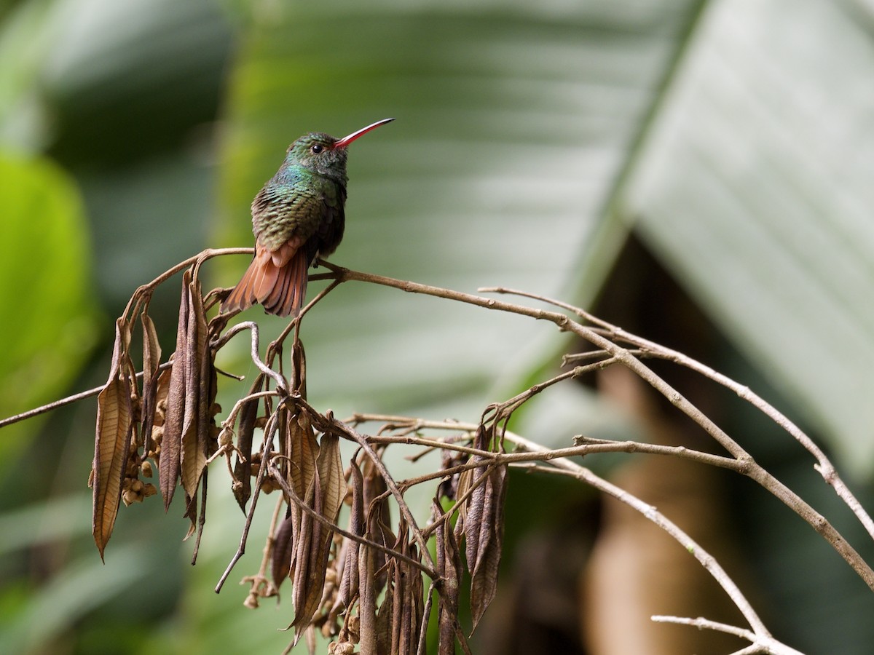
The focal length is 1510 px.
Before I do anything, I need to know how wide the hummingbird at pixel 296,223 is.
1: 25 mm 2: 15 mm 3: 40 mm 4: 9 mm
3
